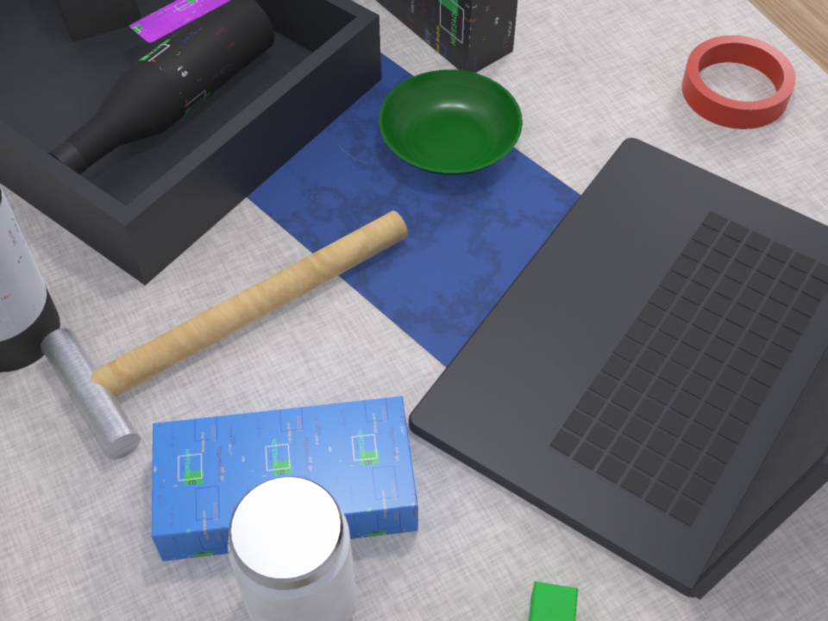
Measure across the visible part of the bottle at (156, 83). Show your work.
Actual size ≈ 5.8 cm
Opposite edges: (139, 60), (182, 116)
Size in pixels = sqrt((182 - 139)^2 + (116 - 60)^2) = 71 px
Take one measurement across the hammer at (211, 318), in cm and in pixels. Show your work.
Actual size ≈ 26.6 cm
Opposite edges: (74, 402), (368, 223)
Size in pixels = sqrt((368 - 74)^2 + (402 - 223)^2) = 344 px
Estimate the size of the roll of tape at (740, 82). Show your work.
Actual size ≈ 9.4 cm
Opposite edges: (686, 66), (789, 97)
Size in pixels = sqrt((789 - 686)^2 + (97 - 66)^2) = 108 px
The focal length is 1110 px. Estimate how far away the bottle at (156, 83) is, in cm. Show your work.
Distance = focal length * actual size / size in pixels = 1110 * 5.8 / 71 = 90.7 cm
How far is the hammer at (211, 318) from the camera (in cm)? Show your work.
Distance = focal length * actual size / size in pixels = 1110 * 26.6 / 344 = 85.8 cm
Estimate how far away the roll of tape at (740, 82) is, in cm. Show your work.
Distance = focal length * actual size / size in pixels = 1110 * 9.4 / 108 = 96.6 cm
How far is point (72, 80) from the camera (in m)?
1.02
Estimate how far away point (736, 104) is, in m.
0.97
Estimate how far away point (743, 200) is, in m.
0.93
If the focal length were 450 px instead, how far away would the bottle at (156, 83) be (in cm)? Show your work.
Distance = focal length * actual size / size in pixels = 450 * 5.8 / 71 = 36.8 cm
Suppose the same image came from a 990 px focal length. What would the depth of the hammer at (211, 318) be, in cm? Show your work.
Distance = focal length * actual size / size in pixels = 990 * 26.6 / 344 = 76.6 cm
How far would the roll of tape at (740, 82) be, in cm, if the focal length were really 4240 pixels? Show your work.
Distance = focal length * actual size / size in pixels = 4240 * 9.4 / 108 = 369.0 cm
